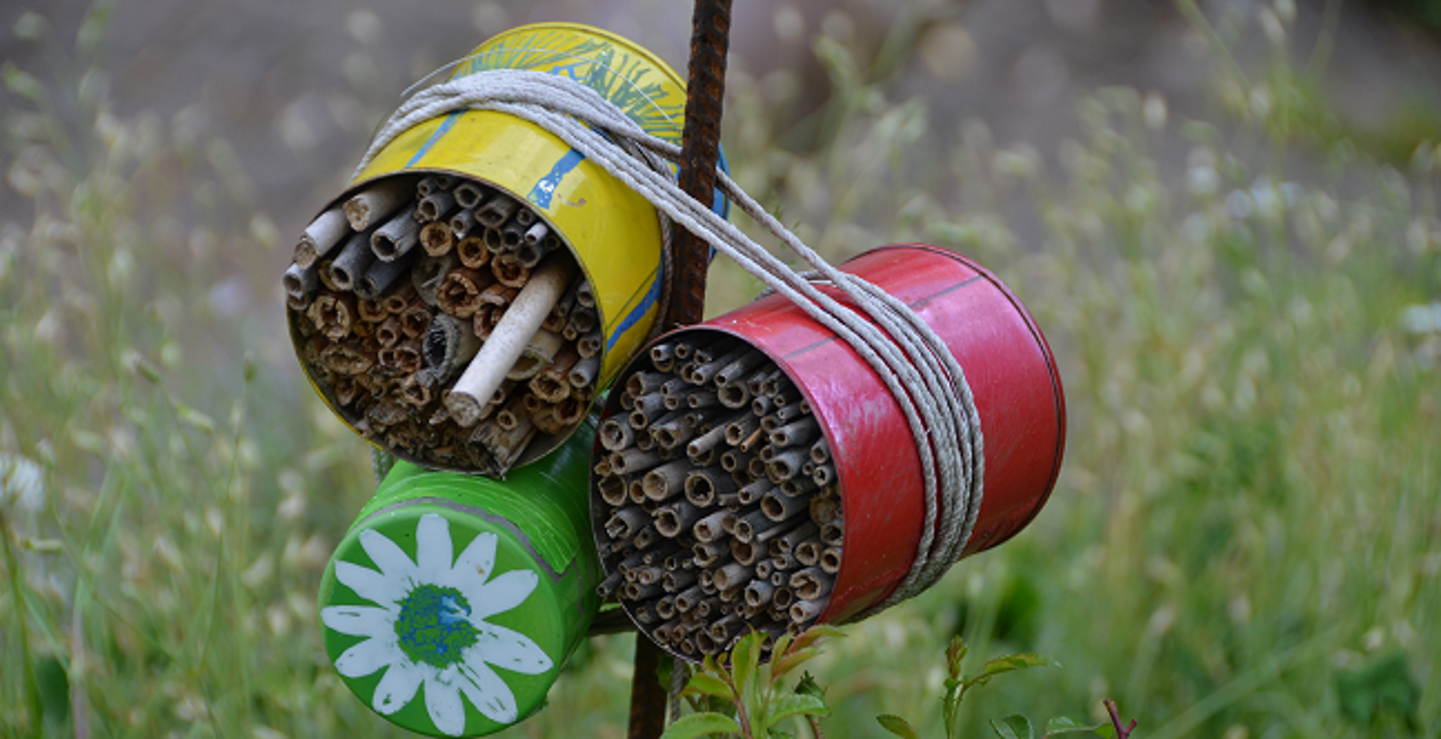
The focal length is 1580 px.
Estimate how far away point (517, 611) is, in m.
0.47
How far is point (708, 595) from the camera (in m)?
0.47
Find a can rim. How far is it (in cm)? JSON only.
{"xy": [1048, 368], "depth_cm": 50.5}
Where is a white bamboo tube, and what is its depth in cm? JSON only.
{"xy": [508, 341], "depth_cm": 44.3}
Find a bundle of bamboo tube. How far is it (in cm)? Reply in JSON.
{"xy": [714, 497], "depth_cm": 46.1}
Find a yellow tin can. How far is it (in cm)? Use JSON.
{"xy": [559, 179], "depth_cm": 45.7}
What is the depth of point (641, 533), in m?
0.47
